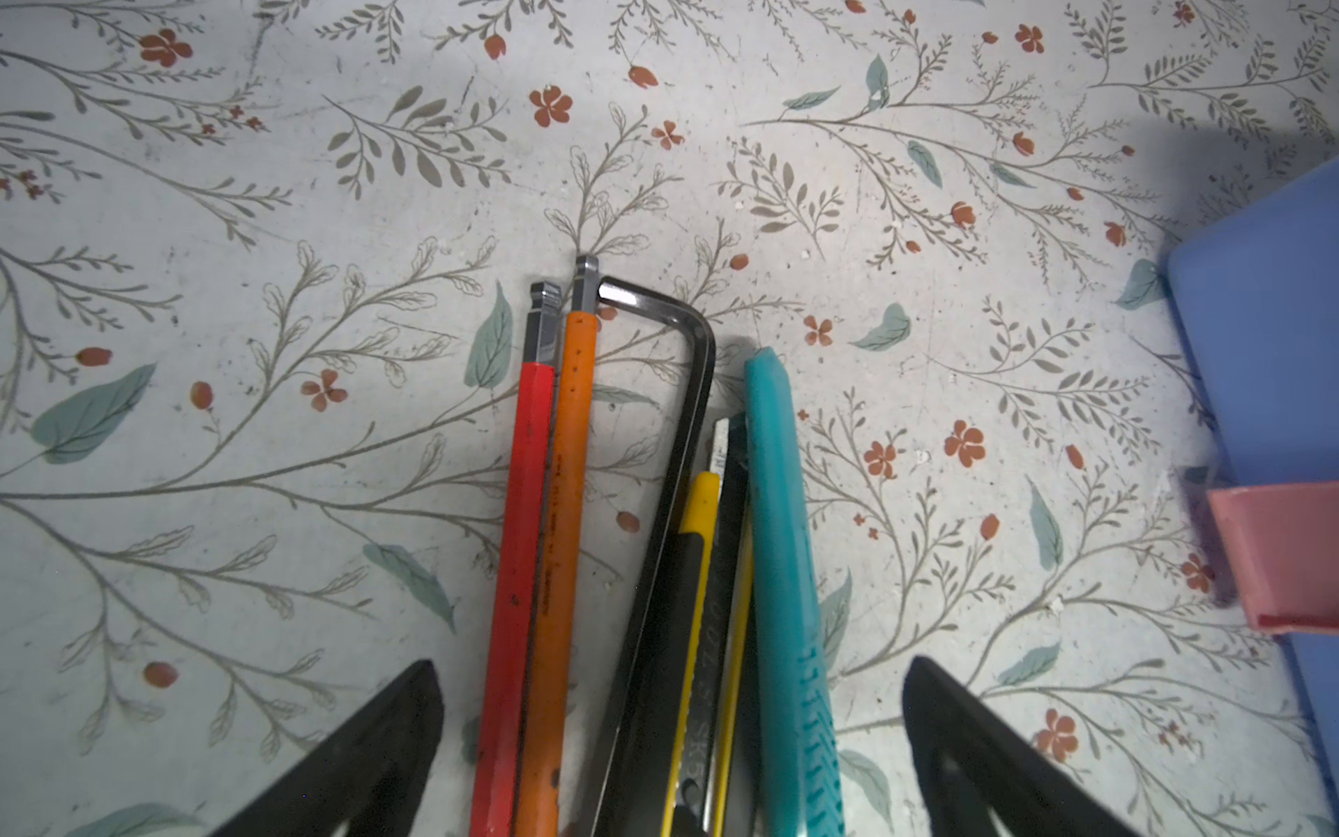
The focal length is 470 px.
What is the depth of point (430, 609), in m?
0.140
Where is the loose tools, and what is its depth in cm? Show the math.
Location: (783, 508)
Endpoints: (753, 597), (816, 591)
Size in pixels = sqrt((816 - 753)**2 + (597 - 591)**2) = 63 px
Actual size ~ 1.8 cm
Depth = focal length * actual size / size in pixels = 470 * 1.8 / 63 = 13.4 cm
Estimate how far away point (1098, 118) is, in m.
0.227
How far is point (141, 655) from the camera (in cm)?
12.6
